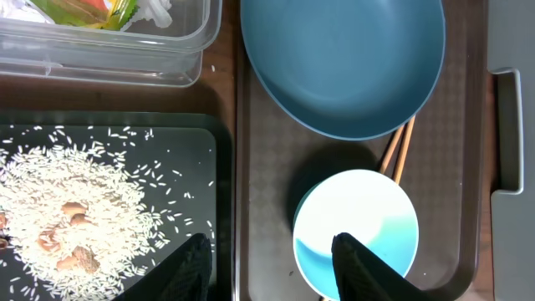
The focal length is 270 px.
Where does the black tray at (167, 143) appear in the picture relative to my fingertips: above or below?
Above.
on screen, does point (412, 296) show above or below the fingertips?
Below.
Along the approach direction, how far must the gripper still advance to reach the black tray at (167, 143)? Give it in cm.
14.9 cm.
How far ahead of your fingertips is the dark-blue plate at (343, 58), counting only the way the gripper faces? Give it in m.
0.229 m.
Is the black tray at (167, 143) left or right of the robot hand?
Left.
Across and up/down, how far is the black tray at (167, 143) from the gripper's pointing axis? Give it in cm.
9.0 cm to the left / 2.8 cm down.
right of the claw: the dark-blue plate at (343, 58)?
Yes.
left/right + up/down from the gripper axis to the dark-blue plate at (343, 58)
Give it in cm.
7.8 cm to the right / 3.5 cm up.
